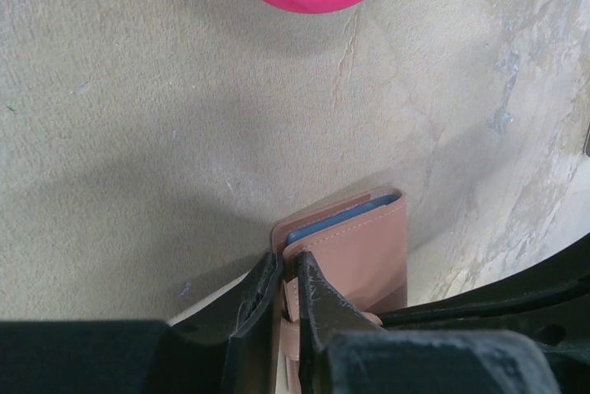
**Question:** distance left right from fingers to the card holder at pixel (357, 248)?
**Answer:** right by 3.1 cm

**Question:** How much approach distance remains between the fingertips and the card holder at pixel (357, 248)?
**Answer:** 1.5 cm

